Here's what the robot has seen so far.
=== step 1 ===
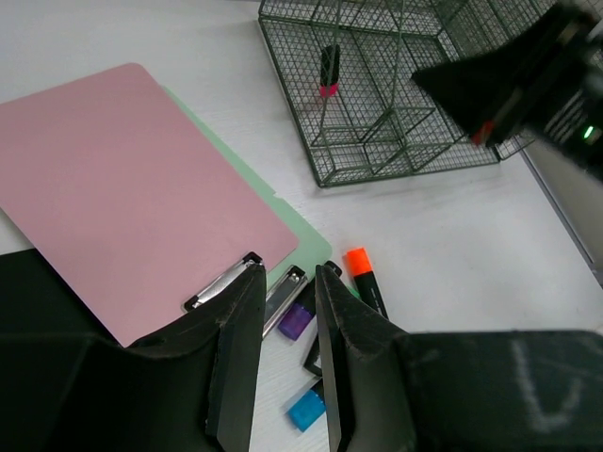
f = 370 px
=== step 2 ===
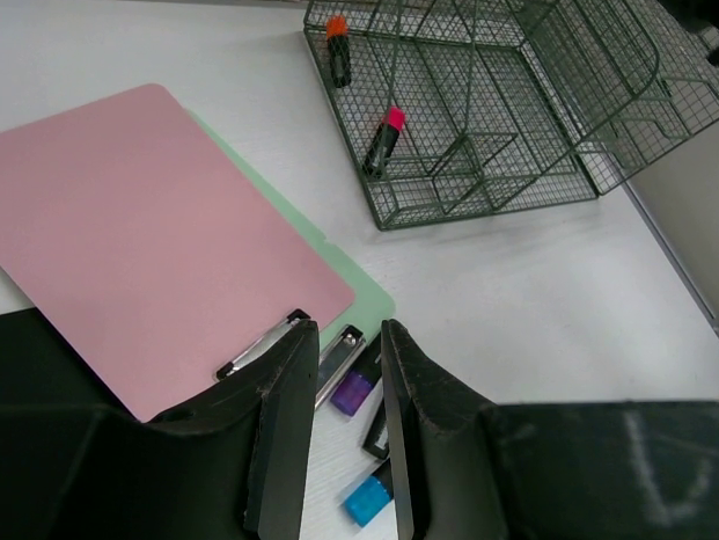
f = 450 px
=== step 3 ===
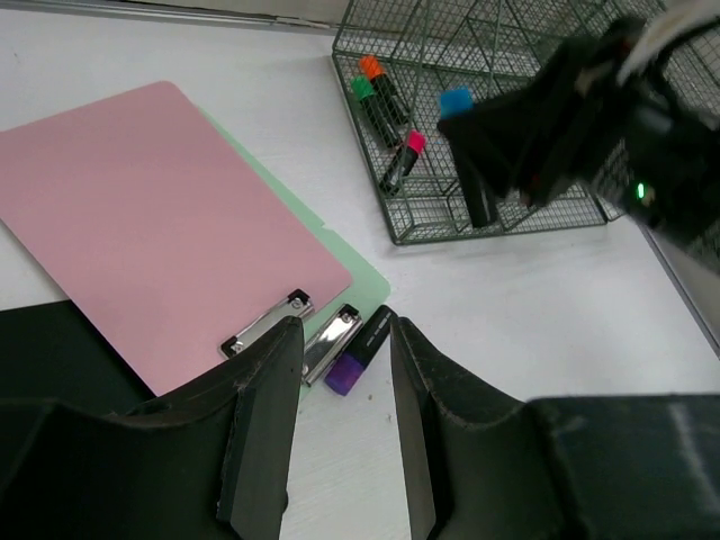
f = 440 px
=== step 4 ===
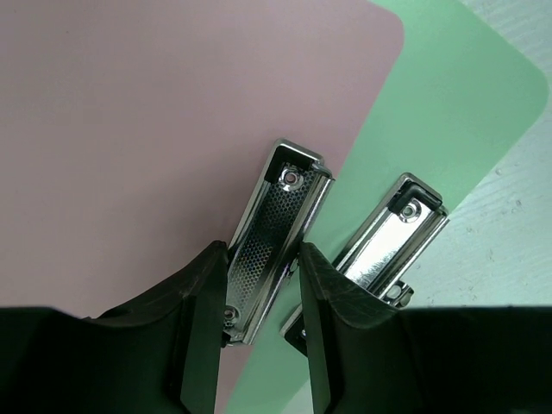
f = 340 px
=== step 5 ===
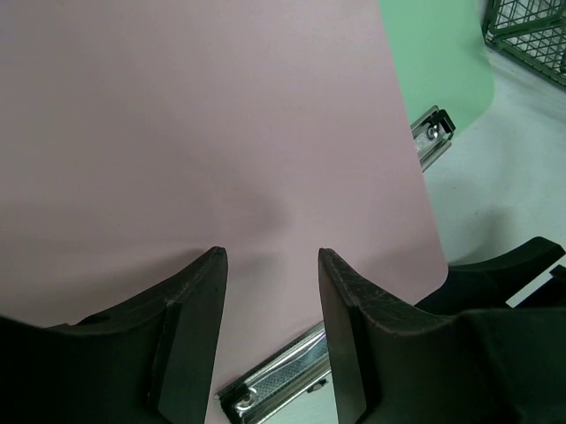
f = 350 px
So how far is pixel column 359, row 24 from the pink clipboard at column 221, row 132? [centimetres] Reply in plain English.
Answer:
9.9 cm or so.
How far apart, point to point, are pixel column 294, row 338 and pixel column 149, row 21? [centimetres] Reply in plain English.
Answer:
That's roughly 16.5 cm.
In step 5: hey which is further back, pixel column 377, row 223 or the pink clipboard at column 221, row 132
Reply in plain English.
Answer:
I think pixel column 377, row 223.
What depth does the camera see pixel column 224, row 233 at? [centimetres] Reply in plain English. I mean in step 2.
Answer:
42.9 cm, roughly.
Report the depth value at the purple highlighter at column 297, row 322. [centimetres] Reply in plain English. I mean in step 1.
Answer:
The camera is 39.8 cm from the purple highlighter at column 297, row 322.
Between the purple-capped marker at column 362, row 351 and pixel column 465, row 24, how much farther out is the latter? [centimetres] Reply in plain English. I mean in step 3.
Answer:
Just about 19.8 cm.
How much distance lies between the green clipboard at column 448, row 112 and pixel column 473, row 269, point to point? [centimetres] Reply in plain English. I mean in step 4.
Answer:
Just about 7.7 cm.
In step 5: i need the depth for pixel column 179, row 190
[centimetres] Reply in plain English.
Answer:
15.1 cm or so.
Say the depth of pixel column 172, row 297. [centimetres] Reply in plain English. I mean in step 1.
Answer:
36.6 cm, roughly.
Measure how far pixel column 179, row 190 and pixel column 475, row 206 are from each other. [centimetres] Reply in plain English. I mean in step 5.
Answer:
The distance is about 21.9 cm.
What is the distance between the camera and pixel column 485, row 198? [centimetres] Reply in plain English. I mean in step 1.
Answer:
Maybe 62.6 cm.
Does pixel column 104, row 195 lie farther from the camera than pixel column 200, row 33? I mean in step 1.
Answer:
no
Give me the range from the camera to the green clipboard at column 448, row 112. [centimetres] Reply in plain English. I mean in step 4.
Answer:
Its depth is about 13.5 cm.
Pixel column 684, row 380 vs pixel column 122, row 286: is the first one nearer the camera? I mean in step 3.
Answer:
no
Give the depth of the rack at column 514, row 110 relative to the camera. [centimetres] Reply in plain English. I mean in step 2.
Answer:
69.5 cm from the camera.
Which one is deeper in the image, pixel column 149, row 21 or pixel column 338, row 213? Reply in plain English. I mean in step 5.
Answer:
Probably pixel column 338, row 213.
